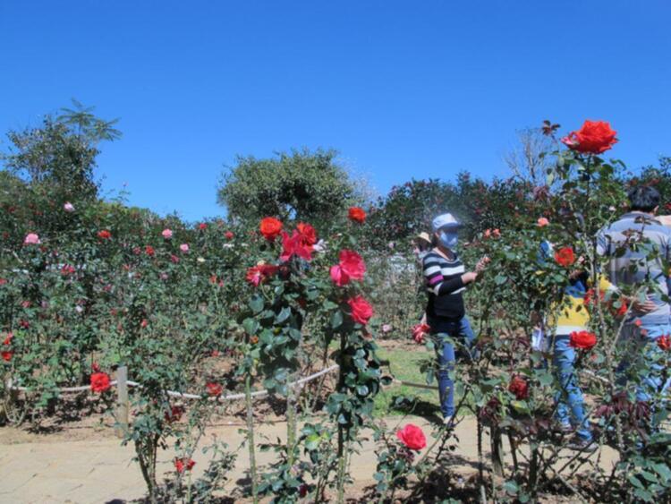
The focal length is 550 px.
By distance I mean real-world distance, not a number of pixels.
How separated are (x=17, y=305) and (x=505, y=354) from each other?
12.8ft

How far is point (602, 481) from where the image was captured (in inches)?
99.0

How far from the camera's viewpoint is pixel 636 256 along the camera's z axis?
2.90m

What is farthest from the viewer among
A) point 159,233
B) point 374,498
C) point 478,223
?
point 478,223

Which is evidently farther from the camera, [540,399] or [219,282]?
[219,282]

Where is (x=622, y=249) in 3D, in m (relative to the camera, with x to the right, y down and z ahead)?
(0.99, -0.01, 1.90)

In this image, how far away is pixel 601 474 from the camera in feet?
6.89

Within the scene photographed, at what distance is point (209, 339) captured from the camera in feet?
14.4

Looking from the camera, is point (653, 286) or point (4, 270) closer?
point (653, 286)

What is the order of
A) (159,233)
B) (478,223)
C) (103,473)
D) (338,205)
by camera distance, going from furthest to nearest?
(338,205), (478,223), (159,233), (103,473)

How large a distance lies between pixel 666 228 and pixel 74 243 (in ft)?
15.5

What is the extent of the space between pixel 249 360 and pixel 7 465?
7.72 ft

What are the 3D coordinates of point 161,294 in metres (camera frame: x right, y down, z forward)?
(-1.47, 0.36, 4.66)

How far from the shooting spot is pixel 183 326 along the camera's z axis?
4918 millimetres

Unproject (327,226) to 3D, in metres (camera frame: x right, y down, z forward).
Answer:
(-0.14, -0.40, 8.76)

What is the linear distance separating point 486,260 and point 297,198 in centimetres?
2175

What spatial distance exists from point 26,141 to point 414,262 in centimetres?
1849

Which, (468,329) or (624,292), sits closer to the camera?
(624,292)

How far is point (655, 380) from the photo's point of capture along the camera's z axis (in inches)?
101

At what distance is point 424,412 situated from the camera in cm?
442

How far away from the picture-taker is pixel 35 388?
398cm

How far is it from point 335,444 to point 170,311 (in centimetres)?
256

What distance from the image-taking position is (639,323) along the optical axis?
279 cm
